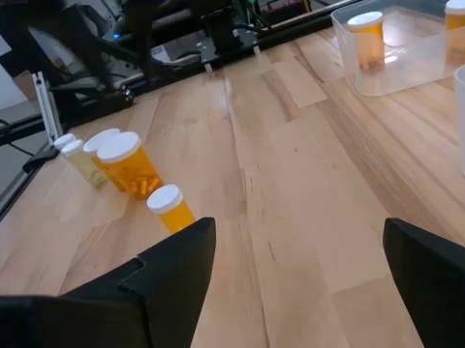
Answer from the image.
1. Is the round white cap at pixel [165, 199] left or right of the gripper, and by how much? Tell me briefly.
Maybe 0.094 m left.
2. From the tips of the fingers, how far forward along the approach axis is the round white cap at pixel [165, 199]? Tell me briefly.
0.122 m ahead.
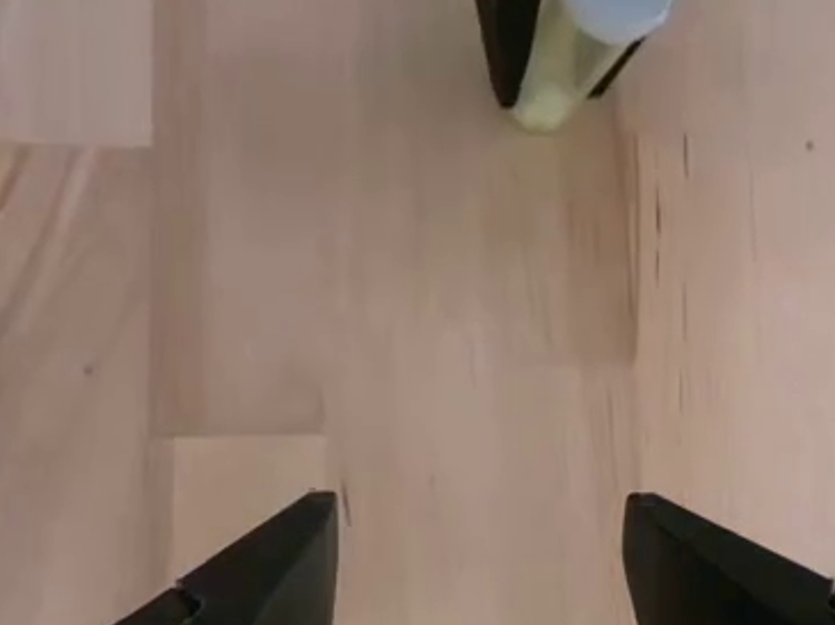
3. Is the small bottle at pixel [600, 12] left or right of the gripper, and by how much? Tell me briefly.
Maybe 0.028 m right.
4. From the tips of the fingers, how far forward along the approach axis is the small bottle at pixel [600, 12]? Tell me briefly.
0.085 m ahead.
